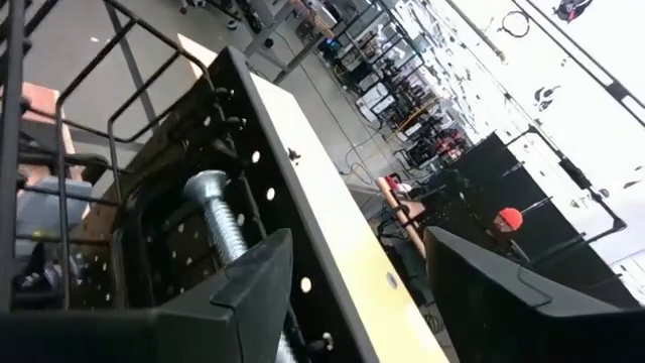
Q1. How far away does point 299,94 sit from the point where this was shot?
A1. Somewhere near 3374 mm.

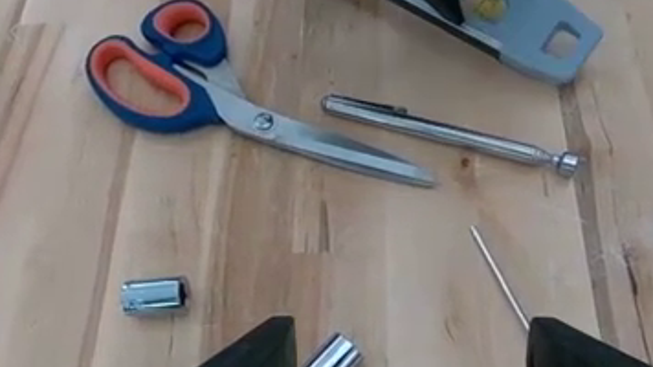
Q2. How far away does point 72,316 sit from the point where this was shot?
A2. Somewhere near 274 mm.

